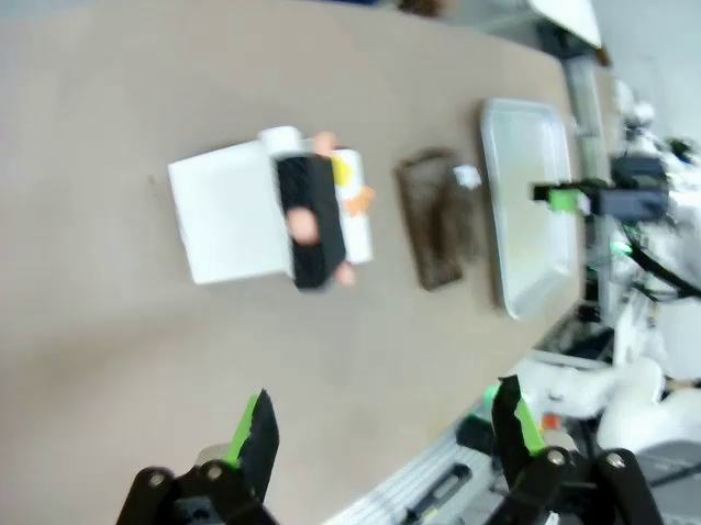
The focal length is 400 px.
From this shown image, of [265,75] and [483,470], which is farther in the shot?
[483,470]

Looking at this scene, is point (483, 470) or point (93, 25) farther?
point (483, 470)

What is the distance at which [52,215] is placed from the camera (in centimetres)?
24.3

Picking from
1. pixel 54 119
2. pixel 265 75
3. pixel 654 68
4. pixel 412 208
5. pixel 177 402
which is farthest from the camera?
pixel 654 68

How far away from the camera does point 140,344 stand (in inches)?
11.55

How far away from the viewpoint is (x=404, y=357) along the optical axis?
0.49m

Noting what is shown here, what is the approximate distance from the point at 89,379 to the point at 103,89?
0.23m

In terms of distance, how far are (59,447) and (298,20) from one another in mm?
463

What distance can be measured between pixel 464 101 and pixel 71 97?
0.50m

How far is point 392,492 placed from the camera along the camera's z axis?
0.71 meters

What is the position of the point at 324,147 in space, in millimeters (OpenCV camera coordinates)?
(-22, -97, 326)

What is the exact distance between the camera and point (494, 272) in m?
0.61

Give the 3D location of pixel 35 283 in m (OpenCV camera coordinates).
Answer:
(-0.240, 0.015, 0.237)

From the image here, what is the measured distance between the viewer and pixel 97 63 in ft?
0.82

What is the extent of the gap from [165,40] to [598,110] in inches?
70.62

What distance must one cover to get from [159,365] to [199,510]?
261 mm

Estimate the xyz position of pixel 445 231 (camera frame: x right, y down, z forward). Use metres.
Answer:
(0.121, -0.040, 0.497)

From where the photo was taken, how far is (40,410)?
236 millimetres

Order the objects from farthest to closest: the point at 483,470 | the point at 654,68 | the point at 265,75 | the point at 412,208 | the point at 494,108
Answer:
the point at 654,68 → the point at 483,470 → the point at 494,108 → the point at 412,208 → the point at 265,75

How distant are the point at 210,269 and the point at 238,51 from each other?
0.20 m

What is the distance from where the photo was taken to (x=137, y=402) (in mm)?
292

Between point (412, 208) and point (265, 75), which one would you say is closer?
point (265, 75)

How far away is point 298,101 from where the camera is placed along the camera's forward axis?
1.219 feet
